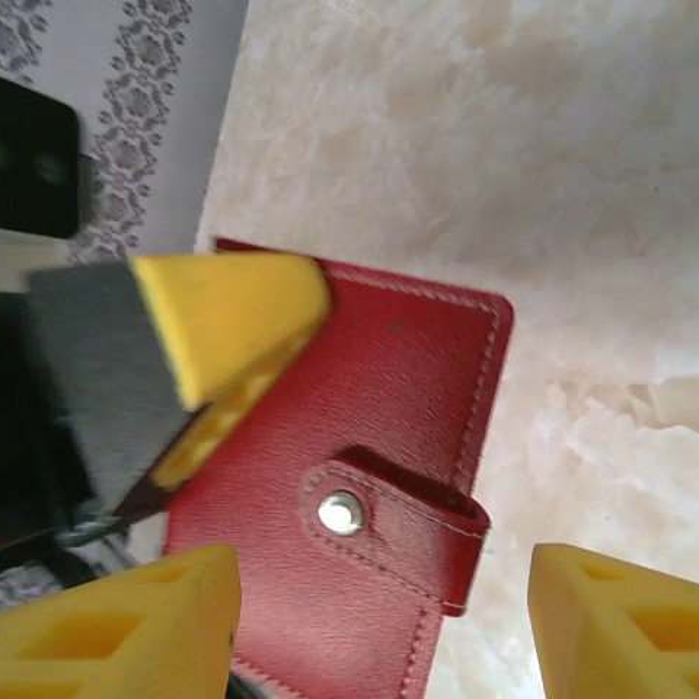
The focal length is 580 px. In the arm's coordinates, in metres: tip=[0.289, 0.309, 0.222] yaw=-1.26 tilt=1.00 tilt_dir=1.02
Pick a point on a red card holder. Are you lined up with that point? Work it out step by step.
Red card holder: at (395, 437)
Going straight down, the gripper lands at: (490, 558)
Error right in the picture ~ -0.016 m
Error up in the picture ~ 0.024 m
Picture right, in the arm's axes = (cos(yaw), sin(yaw)) = (cos(-1.26), sin(-1.26)) = (0.306, -0.952)
Picture up, in the arm's axes = (-sin(yaw), cos(yaw)) = (0.952, 0.306)
Move = error right * picture right + error up * picture up = -0.016 * (0.306, -0.952) + 0.024 * (0.952, 0.306) = (0.018, 0.023) m
Goal = tip + move = (0.289, 0.309) + (0.018, 0.023) = (0.307, 0.332) m
Distance to move = sqrt(0.018**2 + 0.023**2) = 0.029 m
Lined up (within 0.02 m)? 0.029 >= 0.02, so no
